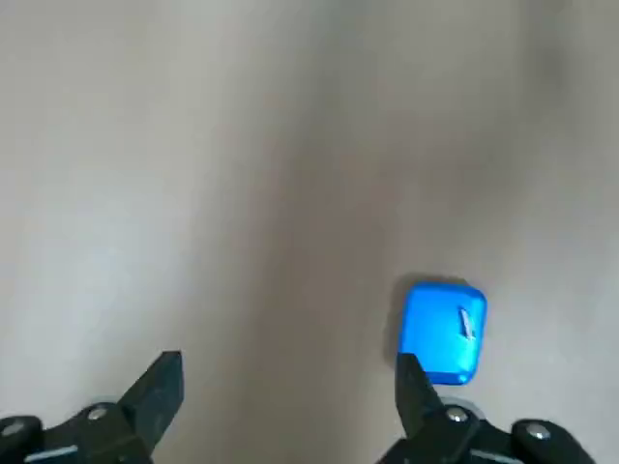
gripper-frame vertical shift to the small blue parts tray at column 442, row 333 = Down: 0.071 meters
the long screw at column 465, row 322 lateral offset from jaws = Right: 0.157 meters
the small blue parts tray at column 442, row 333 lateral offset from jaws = Right: 0.134 meters
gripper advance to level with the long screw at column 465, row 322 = 0.210 meters
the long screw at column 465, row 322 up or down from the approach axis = Down
